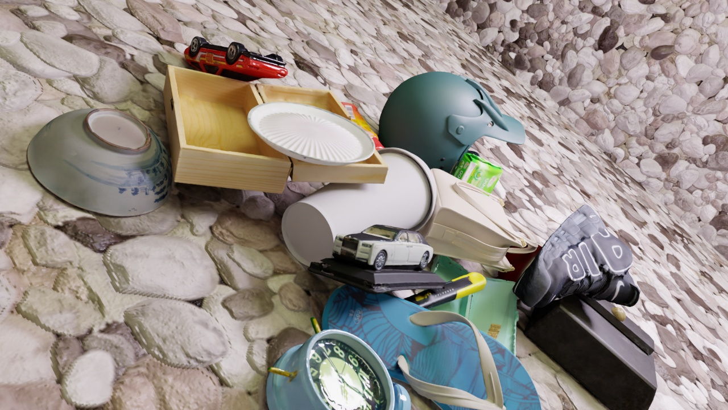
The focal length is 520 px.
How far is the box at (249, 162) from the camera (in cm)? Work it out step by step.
Endpoints: (168, 133), (386, 165)
Real span ≈ 29.0 cm
Span in the image = √((386 - 168)² + (165 - 133)²) = 220 px
Depth = focal length × real span / span in the image = 520 × 29.0 / 220 = 68.5 cm
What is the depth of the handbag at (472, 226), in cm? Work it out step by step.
Endpoints: (435, 200), (535, 249)
Real span ≈ 17.8 cm
Span in the image = √((535 - 435)² + (249 - 200)²) = 111 px
Depth = focal length × real span / span in the image = 520 × 17.8 / 111 = 83.4 cm
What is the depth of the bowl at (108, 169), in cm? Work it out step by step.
Endpoints: (26, 160), (170, 160)
Real span ≈ 15.3 cm
Span in the image = 170 - 26 = 144 px
Depth = focal length × real span / span in the image = 520 × 15.3 / 144 = 55.2 cm
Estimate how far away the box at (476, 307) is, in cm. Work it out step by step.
Endpoints: (436, 256), (515, 353)
Real span ≈ 17.7 cm
Span in the image = √((515 - 436)² + (353 - 256)²) = 125 px
Depth = focal length × real span / span in the image = 520 × 17.7 / 125 = 73.6 cm
